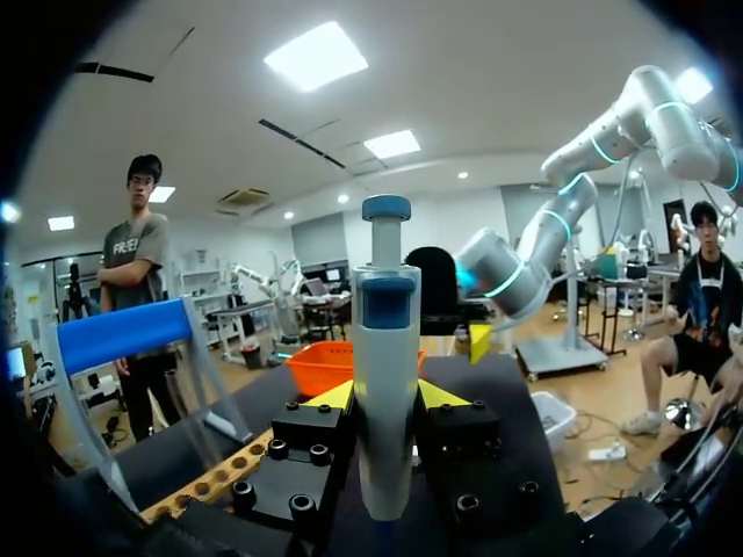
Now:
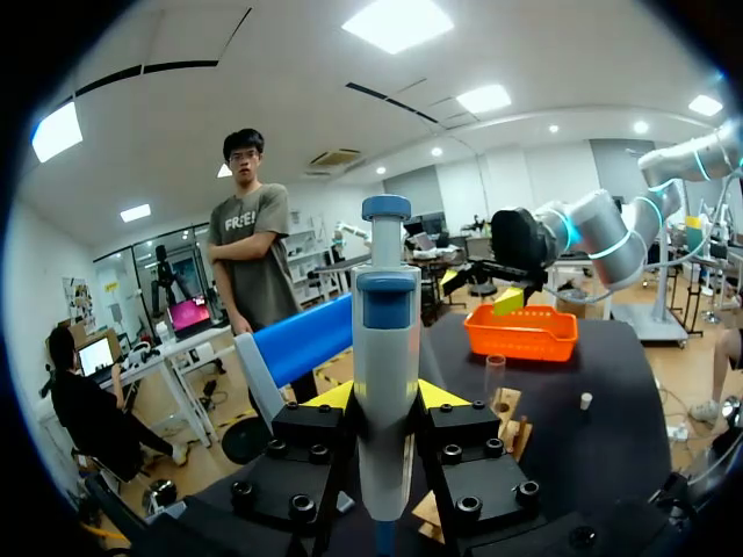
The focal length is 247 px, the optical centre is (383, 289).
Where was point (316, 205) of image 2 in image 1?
[224, 246]
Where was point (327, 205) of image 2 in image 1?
[235, 247]
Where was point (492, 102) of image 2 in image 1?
[401, 148]
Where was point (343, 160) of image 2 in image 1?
[252, 201]
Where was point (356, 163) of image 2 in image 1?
[265, 205]
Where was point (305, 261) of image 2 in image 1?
[208, 303]
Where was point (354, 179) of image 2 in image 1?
[263, 222]
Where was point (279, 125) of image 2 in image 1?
[194, 156]
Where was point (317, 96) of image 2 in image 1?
[231, 131]
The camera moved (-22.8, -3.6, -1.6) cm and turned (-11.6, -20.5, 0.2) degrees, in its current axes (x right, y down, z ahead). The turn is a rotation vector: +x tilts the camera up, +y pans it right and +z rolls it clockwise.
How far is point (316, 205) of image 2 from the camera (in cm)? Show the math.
Match in image 1: (224, 246)
Lens distortion: too large to triangulate
Estimated depth ≈ 503.8 cm
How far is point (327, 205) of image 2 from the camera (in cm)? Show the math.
Match in image 1: (235, 247)
Lens distortion: too large to triangulate
Estimated depth ≈ 526.2 cm
